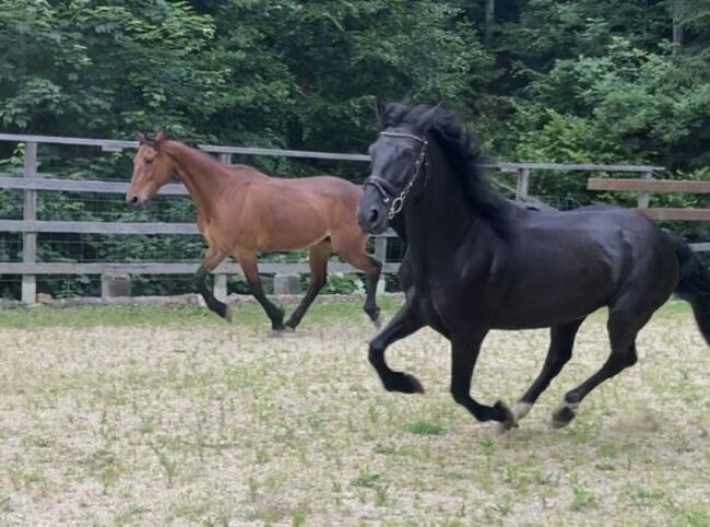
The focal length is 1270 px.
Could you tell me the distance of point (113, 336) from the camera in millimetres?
10664

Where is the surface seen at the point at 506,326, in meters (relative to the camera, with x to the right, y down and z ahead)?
(0.78, 0.32, 6.58)

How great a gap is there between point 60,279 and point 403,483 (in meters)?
8.80

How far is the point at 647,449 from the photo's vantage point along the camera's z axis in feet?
21.2

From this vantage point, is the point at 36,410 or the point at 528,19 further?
the point at 528,19

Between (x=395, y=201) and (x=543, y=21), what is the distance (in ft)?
63.7

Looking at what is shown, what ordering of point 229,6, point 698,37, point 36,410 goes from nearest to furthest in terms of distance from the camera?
point 36,410
point 229,6
point 698,37

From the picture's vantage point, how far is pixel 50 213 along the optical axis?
13.5m

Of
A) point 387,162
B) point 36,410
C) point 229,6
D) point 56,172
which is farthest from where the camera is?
point 229,6

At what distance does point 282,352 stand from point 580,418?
10.6 feet

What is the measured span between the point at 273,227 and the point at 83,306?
7.53ft

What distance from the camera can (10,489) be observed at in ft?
17.6

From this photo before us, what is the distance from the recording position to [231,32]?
743 inches

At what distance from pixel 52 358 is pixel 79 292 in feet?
15.1

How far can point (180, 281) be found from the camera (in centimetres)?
1456

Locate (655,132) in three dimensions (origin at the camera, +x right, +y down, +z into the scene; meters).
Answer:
(4.68, -2.03, 19.78)

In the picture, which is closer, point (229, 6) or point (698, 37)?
point (229, 6)

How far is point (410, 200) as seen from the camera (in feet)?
20.4

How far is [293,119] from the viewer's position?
19516 millimetres

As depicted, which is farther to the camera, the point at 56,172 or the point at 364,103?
the point at 364,103

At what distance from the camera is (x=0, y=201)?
13.4 metres

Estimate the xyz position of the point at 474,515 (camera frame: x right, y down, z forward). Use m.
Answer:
(0.47, 1.00, 5.04)

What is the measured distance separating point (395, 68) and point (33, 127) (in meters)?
6.25
